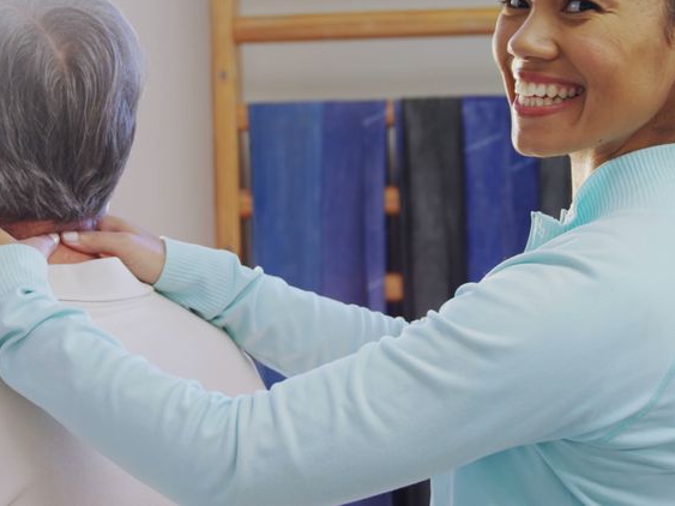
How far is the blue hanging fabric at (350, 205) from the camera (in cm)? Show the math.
Opposite edges: (354, 101), (354, 303)
True span ~ 36.1 cm
Span in the image = 303 - 101 = 202 px
Focal length ~ 1100 px
Distance = focal length * true span / span in the image = 1100 * 36.1 / 202 = 196.6 cm
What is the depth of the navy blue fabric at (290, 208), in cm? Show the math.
Opposite edges: (285, 102), (285, 280)
True span ~ 32.0 cm
Span in the image = 280 - 102 = 178 px
Distance = focal length * true span / span in the image = 1100 * 32.0 / 178 = 197.8 cm
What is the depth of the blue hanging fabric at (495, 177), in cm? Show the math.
Opposite edges: (472, 96), (477, 280)
True span ~ 32.4 cm
Span in the image = sqrt((477 - 472)**2 + (280 - 96)**2) = 184 px
Distance = focal length * true span / span in the image = 1100 * 32.4 / 184 = 193.7 cm
